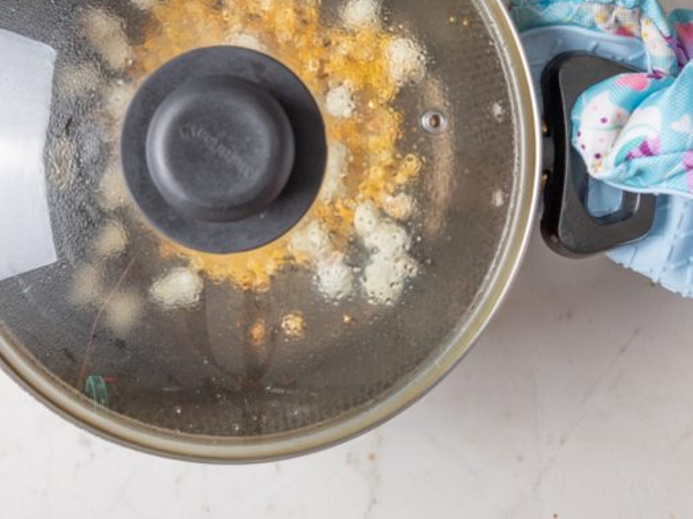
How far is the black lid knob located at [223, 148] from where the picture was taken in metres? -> 0.525
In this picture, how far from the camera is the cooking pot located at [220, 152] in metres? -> 0.525
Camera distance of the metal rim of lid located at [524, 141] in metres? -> 0.562
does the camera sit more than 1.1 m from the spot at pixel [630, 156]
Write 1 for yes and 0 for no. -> 0
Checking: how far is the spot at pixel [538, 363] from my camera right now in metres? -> 0.697
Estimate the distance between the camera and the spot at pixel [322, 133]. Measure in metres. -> 0.544
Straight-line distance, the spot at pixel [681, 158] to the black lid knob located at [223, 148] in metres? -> 0.178
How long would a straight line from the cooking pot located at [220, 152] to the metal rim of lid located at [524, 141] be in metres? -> 0.119
